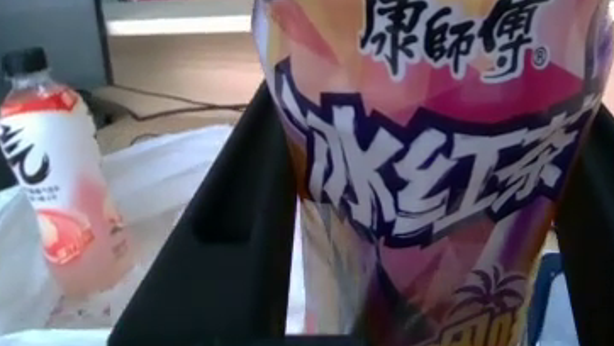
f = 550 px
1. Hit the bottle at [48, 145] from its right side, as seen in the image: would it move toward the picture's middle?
No.
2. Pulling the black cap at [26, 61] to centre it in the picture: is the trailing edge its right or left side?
Left.
